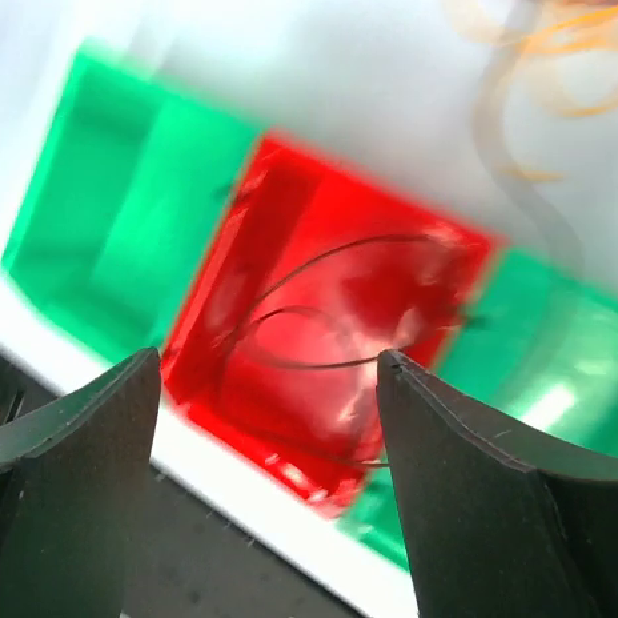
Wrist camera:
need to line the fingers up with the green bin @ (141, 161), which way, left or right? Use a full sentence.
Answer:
Relative to the gripper, the green bin @ (141, 161) is on the left.
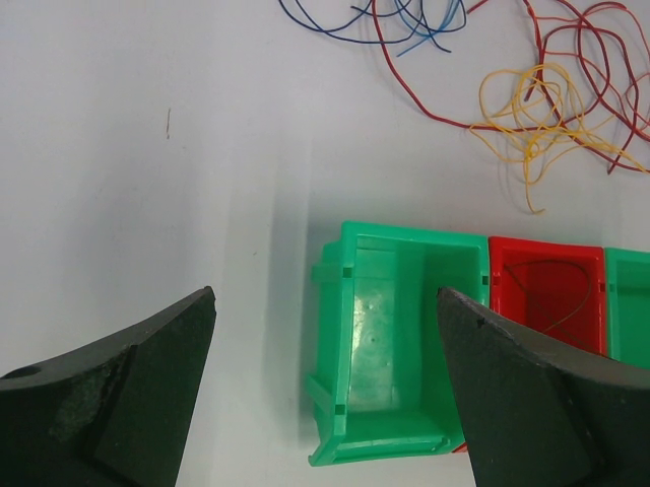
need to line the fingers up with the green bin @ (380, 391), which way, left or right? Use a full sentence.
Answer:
Relative to the gripper, the green bin @ (380, 391) is on the right.
